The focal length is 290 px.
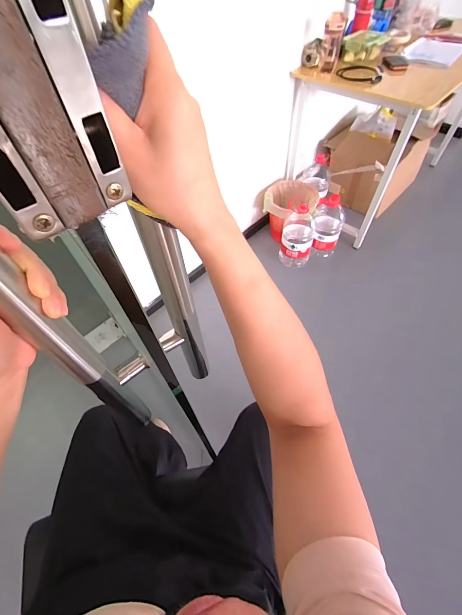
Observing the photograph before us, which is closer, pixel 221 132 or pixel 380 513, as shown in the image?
pixel 380 513

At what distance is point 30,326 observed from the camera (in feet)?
0.797

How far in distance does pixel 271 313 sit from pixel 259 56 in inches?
57.80

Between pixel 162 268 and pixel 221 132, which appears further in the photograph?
pixel 221 132

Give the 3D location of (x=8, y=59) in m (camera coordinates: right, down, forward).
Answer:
(-0.061, -0.068, 0.079)

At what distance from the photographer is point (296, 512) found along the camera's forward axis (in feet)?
0.817

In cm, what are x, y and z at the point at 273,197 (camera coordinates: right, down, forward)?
(24.1, -62.1, 163.9)

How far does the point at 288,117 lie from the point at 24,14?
165.4cm

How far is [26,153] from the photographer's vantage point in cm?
9.4

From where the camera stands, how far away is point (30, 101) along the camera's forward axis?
0.286 ft

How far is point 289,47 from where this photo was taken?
1.230 metres

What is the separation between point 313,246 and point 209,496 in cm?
131.5

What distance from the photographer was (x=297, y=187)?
5.351 feet

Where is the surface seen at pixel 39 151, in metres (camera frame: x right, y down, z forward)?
(-0.063, -0.052, 0.096)

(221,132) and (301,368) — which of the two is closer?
(301,368)

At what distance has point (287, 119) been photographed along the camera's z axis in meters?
1.446

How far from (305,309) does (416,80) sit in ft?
3.802

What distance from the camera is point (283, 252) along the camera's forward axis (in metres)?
1.518

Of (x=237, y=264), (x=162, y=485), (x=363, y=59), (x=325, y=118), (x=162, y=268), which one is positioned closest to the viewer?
(x=237, y=264)

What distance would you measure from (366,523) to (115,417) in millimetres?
573

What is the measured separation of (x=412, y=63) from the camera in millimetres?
1355

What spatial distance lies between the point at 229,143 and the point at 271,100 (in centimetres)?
26.9

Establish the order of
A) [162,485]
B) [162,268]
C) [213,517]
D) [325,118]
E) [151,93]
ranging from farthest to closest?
[325,118] > [162,485] > [213,517] > [162,268] > [151,93]
